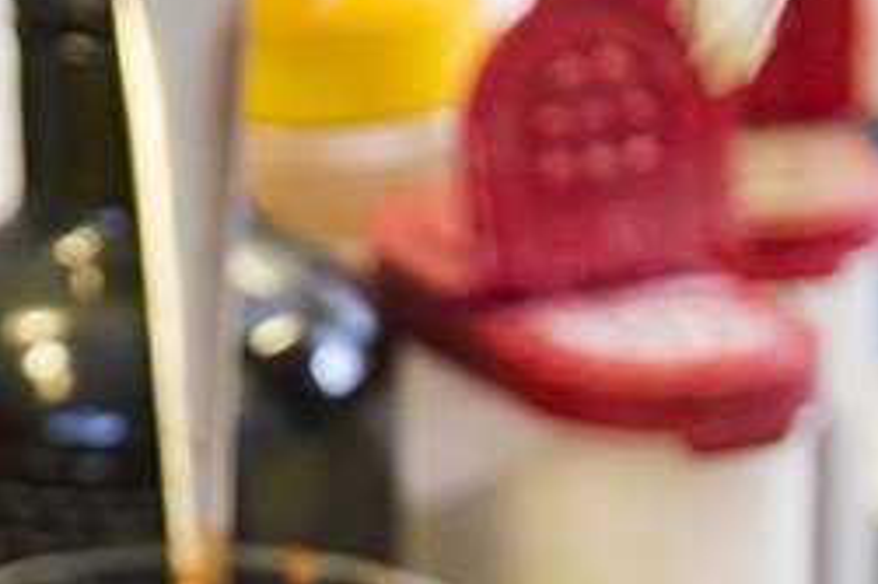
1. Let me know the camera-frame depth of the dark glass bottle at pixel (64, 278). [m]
about 1.014 metres
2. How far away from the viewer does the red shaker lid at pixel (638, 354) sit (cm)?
about 101.5 centimetres
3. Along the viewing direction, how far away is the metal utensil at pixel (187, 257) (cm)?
about 97.7 centimetres
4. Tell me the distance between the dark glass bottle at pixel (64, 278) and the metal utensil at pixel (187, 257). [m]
about 0.044 metres
